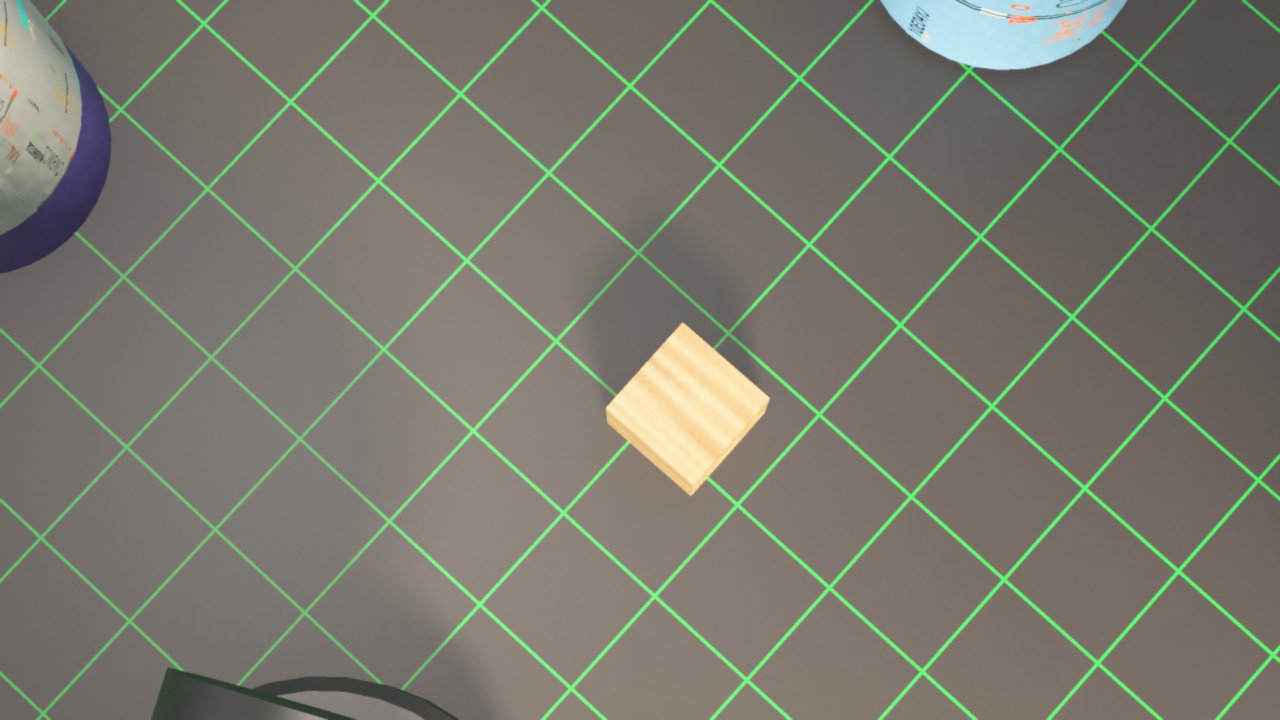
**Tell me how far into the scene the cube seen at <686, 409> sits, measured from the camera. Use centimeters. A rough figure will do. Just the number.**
70

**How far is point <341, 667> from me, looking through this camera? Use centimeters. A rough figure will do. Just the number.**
72

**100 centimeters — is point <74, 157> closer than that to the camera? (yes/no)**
yes

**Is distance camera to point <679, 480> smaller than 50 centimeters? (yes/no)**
no

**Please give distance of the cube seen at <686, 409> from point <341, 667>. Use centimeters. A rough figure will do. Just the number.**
12

